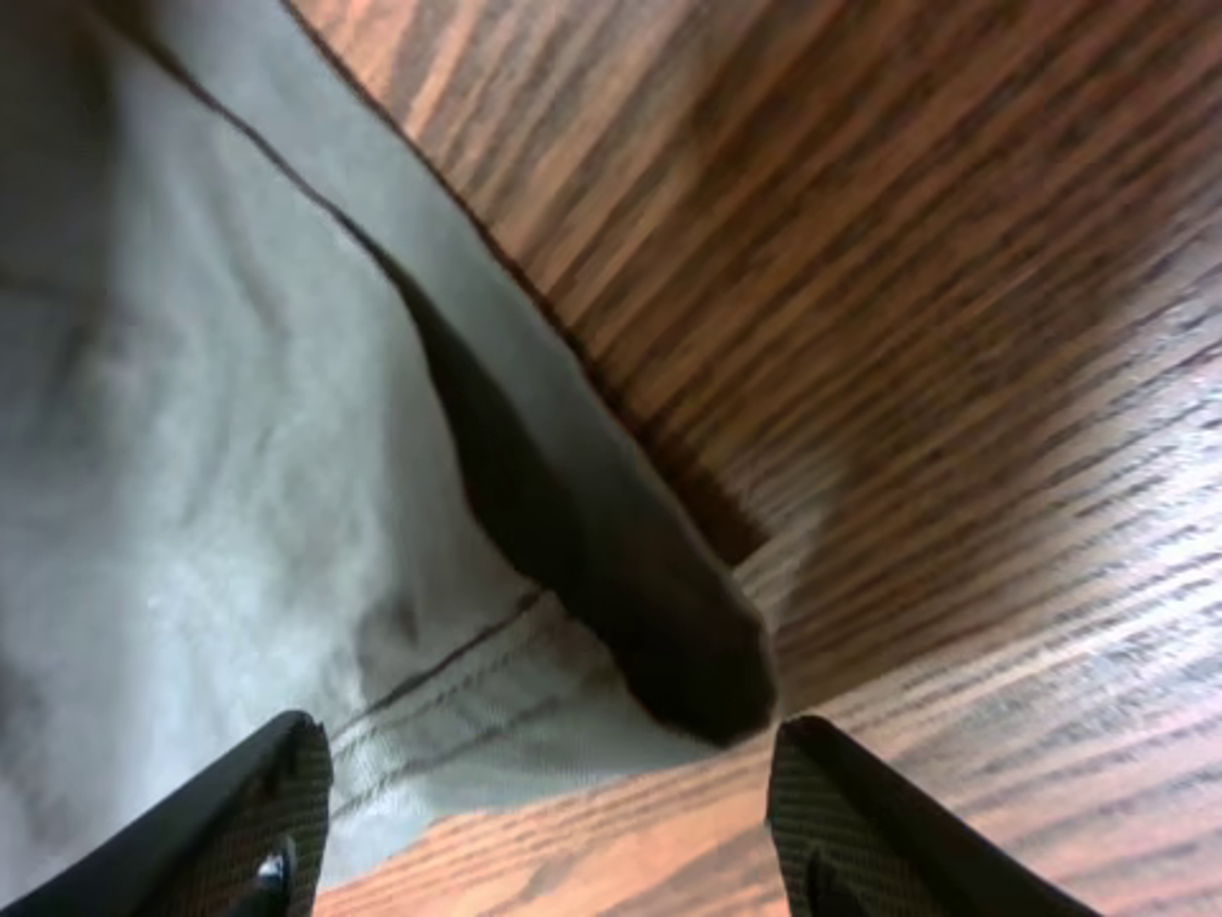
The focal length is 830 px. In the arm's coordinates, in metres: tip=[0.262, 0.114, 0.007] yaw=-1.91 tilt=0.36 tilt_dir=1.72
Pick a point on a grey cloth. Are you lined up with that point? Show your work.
Grey cloth: at (194, 472)
Going straight down, the gripper lands at: (581, 670)
Offset right in the picture ≈ -0.055 m
Offset up in the picture ≈ 0.018 m
Picture right, in the arm's axes = (cos(yaw), sin(yaw)) = (cos(-1.91), sin(-1.91)) = (-0.333, -0.943)
Picture up, in the arm's axes = (-sin(yaw), cos(yaw)) = (0.943, -0.333)
Move = offset right × picture right + offset up × picture up = -0.055 × (-0.333, -0.943) + 0.018 × (0.943, -0.333) = (0.035, 0.046) m
New position = tip + move = (0.262, 0.114) + (0.035, 0.046) = (0.297, 0.160) m
Distance to move = √(0.035² + 0.046²) = 0.058 m
Lined up (within 0.02 m)? 0.058 ≥ 0.02, so no
